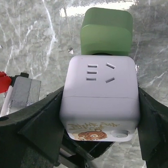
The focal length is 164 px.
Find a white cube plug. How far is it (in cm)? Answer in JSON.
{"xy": [100, 95], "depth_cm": 11.7}
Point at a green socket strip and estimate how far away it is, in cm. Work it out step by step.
Position in the image: (106, 31)
Edge pixels: (80, 31), (132, 32)
Apparent span = √((132 - 80)² + (32 - 31)²) = 52 px
Real span ≈ 4.9 cm
Depth = focal length × real span / apparent span = 164 × 4.9 / 52 = 15.5 cm
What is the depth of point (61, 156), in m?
0.194
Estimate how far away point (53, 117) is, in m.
0.107
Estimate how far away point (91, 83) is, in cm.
12.3
